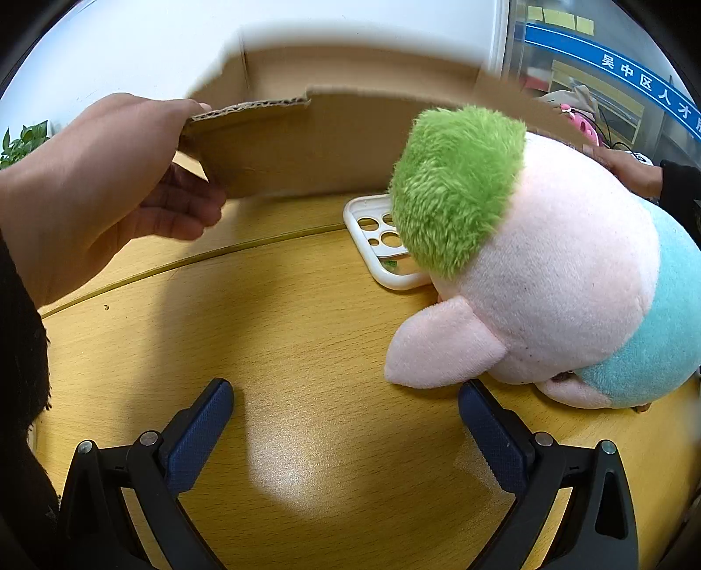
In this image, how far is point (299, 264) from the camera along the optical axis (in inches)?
6.33

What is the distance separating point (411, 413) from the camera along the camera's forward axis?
11.0 centimetres

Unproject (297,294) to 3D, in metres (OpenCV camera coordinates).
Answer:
(-0.027, -0.005, 0.148)

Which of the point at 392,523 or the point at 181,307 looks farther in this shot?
the point at 181,307

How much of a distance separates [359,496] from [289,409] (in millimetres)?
49

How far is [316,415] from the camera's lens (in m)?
0.110

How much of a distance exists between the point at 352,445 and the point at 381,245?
11.2 cm

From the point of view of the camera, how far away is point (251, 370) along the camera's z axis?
0.122 metres

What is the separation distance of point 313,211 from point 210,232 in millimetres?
80

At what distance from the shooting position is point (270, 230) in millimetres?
177

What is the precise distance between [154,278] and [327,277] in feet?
0.416

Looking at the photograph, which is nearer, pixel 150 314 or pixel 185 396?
pixel 185 396

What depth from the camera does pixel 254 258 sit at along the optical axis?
16.5cm

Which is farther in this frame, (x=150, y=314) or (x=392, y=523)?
(x=150, y=314)

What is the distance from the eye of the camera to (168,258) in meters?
0.165

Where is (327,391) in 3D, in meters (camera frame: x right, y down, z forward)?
(-0.009, 0.040, 0.117)

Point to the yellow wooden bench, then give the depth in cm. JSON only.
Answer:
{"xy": [307, 351], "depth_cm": 12.8}

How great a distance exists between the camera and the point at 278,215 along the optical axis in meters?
0.185
